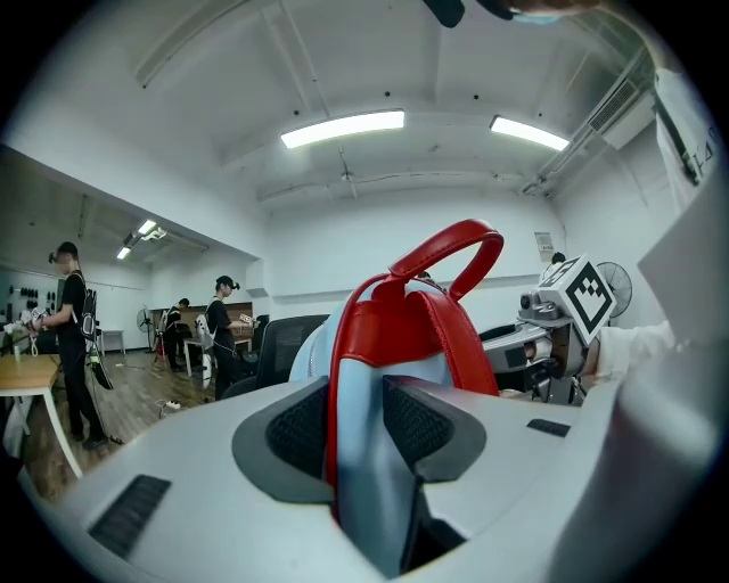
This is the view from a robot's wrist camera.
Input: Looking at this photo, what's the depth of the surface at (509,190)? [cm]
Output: The depth is 241.6 cm.
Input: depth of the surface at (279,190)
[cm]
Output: 252.8 cm.
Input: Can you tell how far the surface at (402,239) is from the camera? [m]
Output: It's roughly 2.626 m from the lens.
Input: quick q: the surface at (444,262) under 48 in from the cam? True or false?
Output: false
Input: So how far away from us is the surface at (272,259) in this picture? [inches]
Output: Somewhere near 112.8 in.
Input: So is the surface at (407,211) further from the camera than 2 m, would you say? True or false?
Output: true
